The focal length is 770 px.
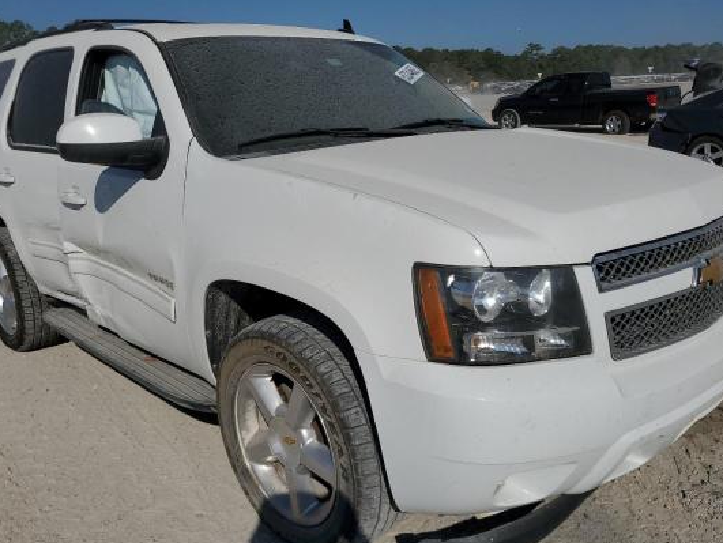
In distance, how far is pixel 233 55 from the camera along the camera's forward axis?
3.49m

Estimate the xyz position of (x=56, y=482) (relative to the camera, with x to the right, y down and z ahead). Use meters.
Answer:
(-1.35, 0.93, 3.38)

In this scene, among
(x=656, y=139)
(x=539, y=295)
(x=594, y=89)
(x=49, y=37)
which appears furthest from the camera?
(x=594, y=89)

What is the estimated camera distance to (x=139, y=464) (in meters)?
3.52

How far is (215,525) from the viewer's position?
3011 millimetres

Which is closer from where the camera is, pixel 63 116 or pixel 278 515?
pixel 278 515

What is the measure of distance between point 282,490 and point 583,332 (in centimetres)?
137

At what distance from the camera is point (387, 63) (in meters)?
4.01

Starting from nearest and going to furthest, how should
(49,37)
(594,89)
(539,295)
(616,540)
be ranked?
(539,295)
(616,540)
(49,37)
(594,89)

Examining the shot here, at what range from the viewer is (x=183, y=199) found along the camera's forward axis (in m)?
2.98

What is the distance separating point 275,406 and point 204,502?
70cm

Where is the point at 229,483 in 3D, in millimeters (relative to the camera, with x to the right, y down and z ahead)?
(-575, 926, 3329)

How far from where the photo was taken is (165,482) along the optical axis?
11.0ft

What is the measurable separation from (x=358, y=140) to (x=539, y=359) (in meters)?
1.39

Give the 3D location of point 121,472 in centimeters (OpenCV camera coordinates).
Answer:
(-108, 91, 345)

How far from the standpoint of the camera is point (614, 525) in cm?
291

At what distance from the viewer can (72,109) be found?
12.6 feet

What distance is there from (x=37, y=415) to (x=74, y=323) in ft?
1.74

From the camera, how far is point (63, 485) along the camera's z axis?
3.36m

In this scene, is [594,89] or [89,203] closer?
[89,203]

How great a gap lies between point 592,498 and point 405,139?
1.66 meters

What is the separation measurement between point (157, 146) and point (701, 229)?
6.75 feet

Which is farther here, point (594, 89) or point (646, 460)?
point (594, 89)
